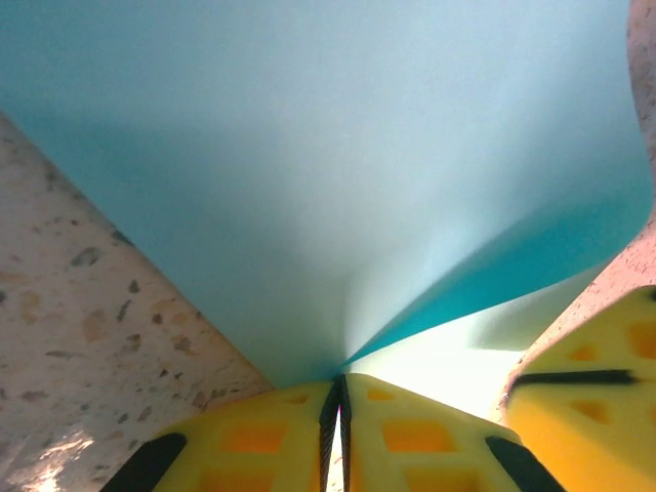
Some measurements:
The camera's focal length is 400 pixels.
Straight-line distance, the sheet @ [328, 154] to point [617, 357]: 7 cm.
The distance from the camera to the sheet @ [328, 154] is 6 cm.
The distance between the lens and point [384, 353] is 9 cm.
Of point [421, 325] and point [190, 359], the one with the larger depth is point [421, 325].
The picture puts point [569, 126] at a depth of 9 cm.
